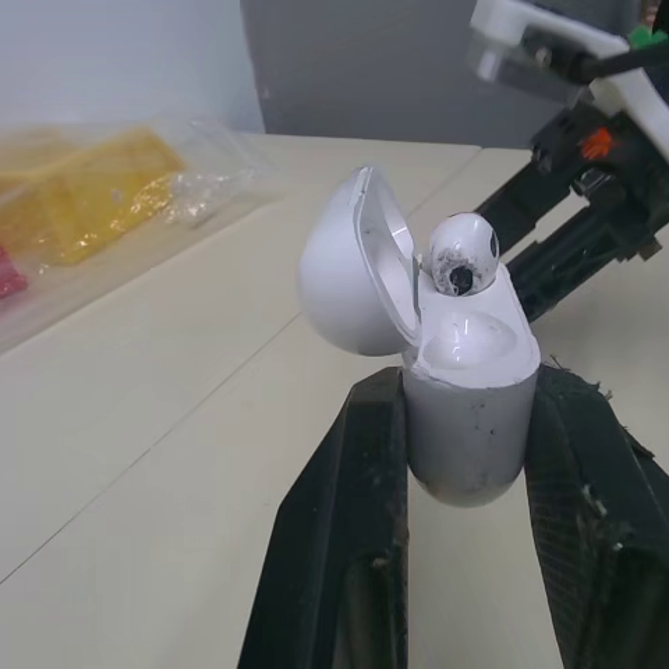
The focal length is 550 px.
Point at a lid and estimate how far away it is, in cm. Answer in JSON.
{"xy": [357, 271], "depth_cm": 7.6}
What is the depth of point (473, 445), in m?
0.080
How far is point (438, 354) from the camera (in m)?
0.079
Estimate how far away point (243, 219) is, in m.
0.505
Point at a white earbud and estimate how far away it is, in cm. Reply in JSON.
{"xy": [463, 258], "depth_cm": 8.8}
